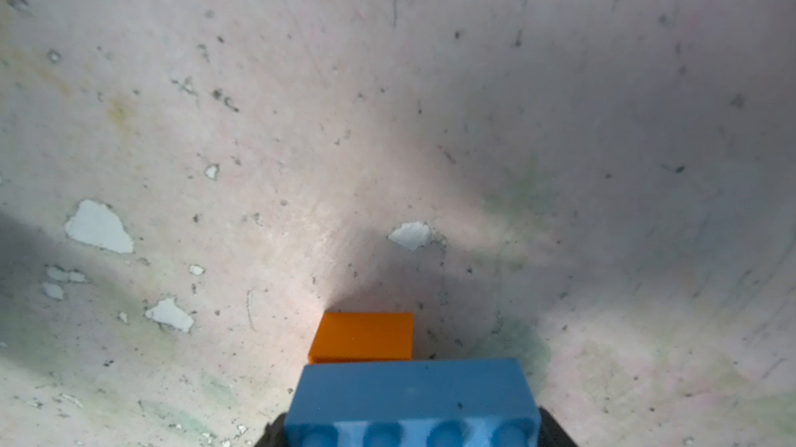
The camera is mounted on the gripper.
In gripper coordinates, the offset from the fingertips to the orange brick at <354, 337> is 1.7 cm left, 1.1 cm up and 2.0 cm forward.
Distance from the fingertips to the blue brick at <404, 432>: 1.8 cm.
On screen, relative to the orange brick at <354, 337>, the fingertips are lower.
